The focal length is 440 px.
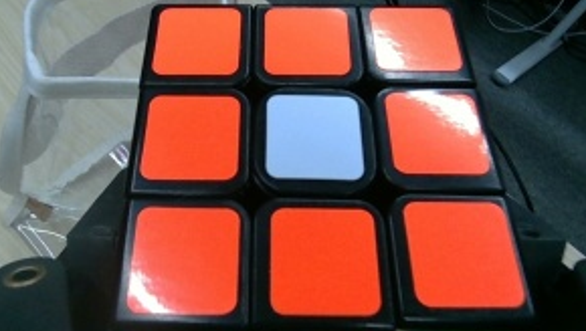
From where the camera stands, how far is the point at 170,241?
0.062 m

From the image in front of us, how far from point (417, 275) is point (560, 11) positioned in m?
2.308

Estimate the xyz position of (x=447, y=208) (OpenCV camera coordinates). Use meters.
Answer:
(0.023, 0.006, 0.068)

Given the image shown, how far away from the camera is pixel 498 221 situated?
6.8 centimetres

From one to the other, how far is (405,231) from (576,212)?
1.576 metres

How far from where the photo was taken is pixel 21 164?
0.198m

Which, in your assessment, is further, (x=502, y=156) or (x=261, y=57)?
(x=502, y=156)

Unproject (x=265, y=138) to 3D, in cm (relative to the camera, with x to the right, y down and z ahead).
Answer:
(-0.5, -0.4, 7.1)

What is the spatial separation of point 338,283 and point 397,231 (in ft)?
0.039

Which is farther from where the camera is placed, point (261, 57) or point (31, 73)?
point (31, 73)

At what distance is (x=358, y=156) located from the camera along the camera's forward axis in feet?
0.231

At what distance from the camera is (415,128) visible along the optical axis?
7.4 cm

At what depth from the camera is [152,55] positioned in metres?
0.076

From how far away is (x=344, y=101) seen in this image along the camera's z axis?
0.075m

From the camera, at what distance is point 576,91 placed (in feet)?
5.718

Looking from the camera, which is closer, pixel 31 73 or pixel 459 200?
pixel 459 200

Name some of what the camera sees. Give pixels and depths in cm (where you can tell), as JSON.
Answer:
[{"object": "cube", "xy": [312, 166], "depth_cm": 6.9}, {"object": "bag", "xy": [61, 107]}]

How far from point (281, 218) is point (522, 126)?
1.690 m
